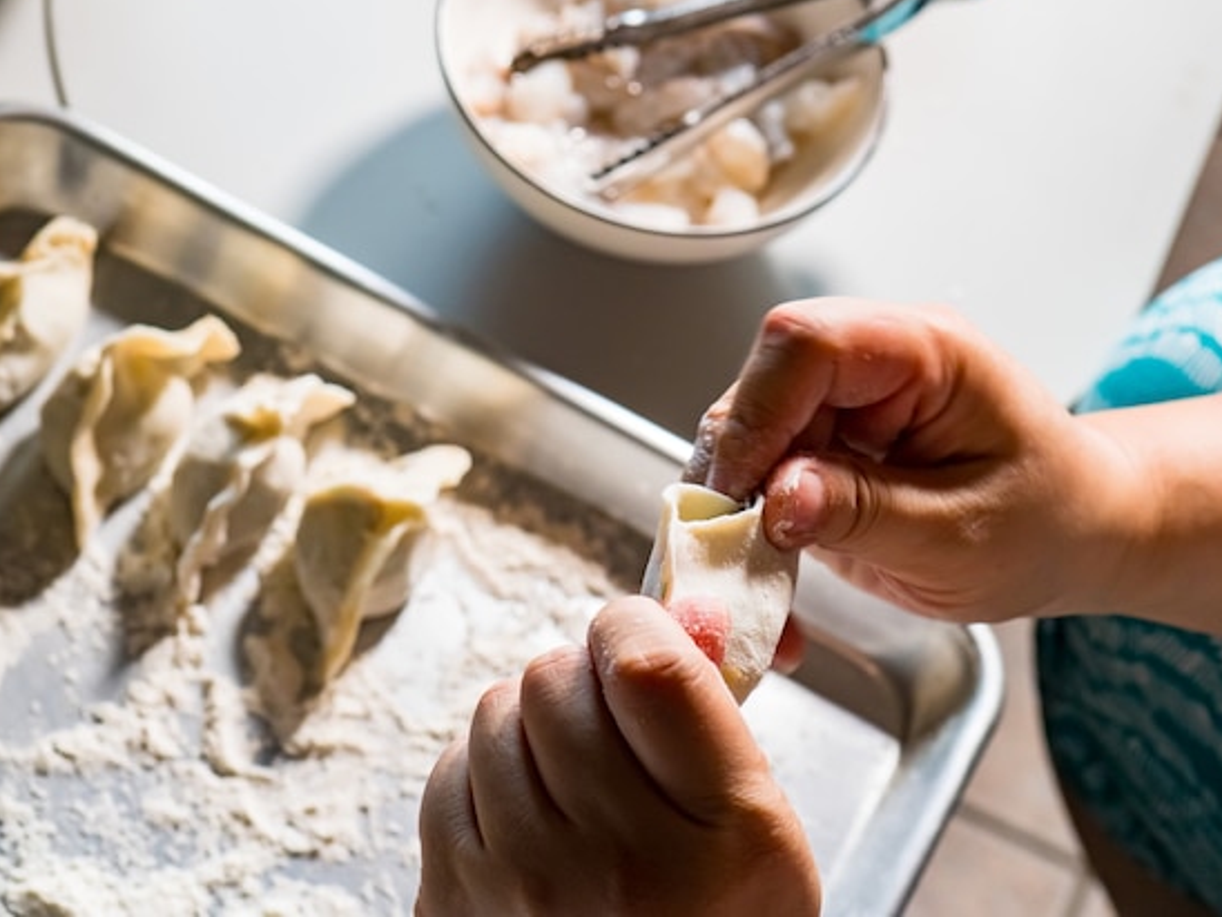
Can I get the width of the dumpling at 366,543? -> 3.8 centimeters
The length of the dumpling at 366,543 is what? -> 7.9 centimeters
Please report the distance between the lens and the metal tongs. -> 82.8 centimeters
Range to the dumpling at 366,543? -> 76.6 centimeters
